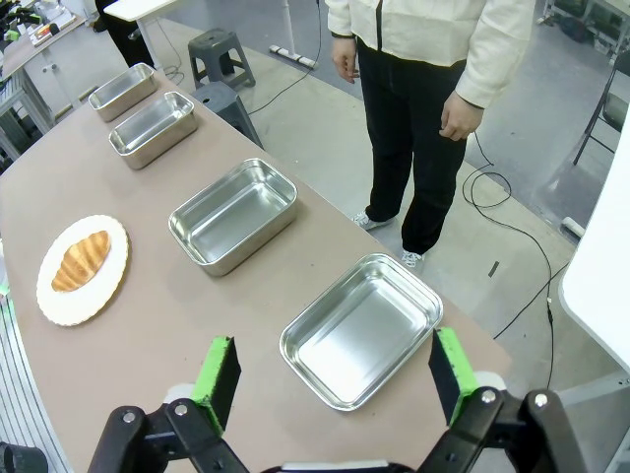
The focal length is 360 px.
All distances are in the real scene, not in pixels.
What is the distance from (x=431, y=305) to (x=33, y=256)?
756mm

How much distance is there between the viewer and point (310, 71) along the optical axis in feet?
7.71

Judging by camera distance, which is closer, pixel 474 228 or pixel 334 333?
pixel 334 333

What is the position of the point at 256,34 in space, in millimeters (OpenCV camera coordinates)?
(-529, -1865, 2765)

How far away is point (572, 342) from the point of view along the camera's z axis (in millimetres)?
1201

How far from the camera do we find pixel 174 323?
485 millimetres

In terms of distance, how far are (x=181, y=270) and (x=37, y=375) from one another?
0.34m

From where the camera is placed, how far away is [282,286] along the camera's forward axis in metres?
0.50

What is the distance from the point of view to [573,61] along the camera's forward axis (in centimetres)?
232.4

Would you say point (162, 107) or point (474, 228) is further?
point (474, 228)

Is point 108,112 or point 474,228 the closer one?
point 108,112

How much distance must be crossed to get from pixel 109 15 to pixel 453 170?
2007 millimetres

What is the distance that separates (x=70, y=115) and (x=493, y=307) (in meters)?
1.69

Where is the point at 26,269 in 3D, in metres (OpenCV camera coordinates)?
(-0.606, 0.053, 0.566)

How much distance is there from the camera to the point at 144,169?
0.66m

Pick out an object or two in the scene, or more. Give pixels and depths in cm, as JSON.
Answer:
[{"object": "croissant", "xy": [81, 261], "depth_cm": 51.3}]

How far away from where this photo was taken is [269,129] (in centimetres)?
205.9

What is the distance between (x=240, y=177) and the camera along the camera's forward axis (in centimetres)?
57.4
